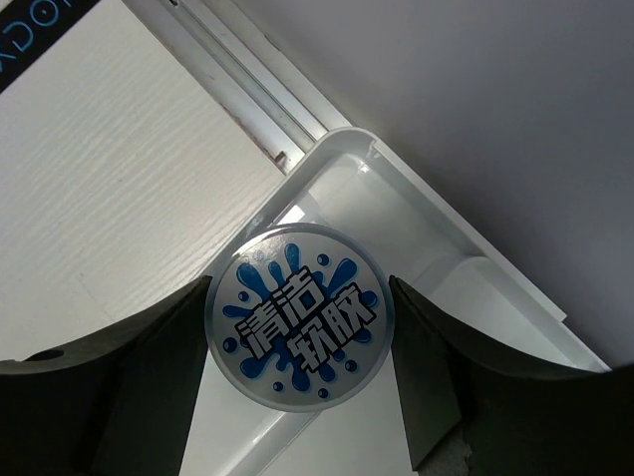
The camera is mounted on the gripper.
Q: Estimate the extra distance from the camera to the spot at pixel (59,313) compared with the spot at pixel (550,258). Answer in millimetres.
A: Just about 41 millimeters.
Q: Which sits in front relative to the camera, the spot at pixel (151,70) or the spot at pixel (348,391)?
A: The spot at pixel (348,391) is the nearer one.
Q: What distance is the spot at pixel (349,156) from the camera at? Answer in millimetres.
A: It's 216 millimeters away.
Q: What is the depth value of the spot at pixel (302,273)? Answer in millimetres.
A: About 128 millimeters.
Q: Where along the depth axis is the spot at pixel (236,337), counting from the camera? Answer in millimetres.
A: Looks like 127 millimeters.
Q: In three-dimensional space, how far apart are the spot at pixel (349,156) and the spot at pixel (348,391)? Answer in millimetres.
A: approx 131 millimeters
